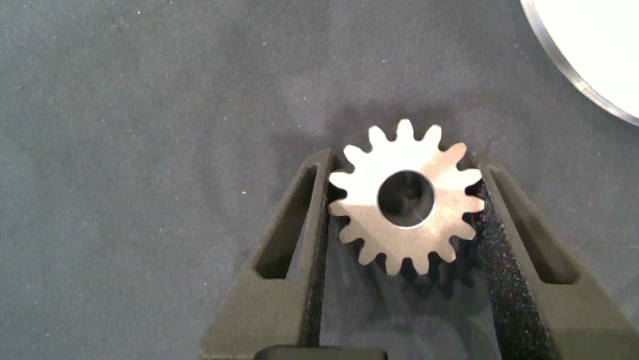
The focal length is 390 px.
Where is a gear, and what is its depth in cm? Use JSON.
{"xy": [408, 201], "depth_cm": 12.3}
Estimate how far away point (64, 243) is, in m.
0.13
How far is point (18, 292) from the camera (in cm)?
12.7
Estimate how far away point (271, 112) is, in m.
0.13
